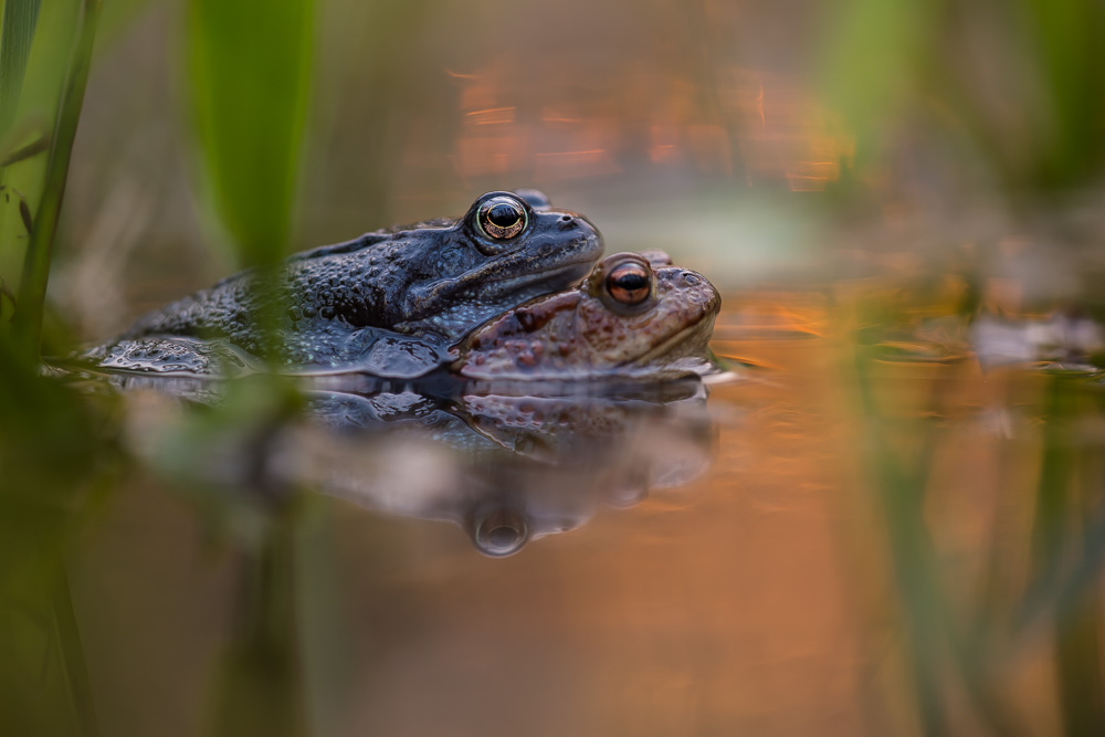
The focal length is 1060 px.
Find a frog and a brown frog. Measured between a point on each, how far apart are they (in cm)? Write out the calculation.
Frog: pixel (368, 296), depth ≈ 14.5 cm
Brown frog: pixel (601, 326), depth ≈ 13.8 cm
Difference across the image ≈ 3.2 cm
Depth difference = 14.5 - 13.8 = 0.7 cm
Straight-line distance = √(difference across the image² + depth difference²) = √(3.2² + 0.7²) = 3.3 cm
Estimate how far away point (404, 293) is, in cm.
14.6
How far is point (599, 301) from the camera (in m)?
0.139
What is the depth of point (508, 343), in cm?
14.3
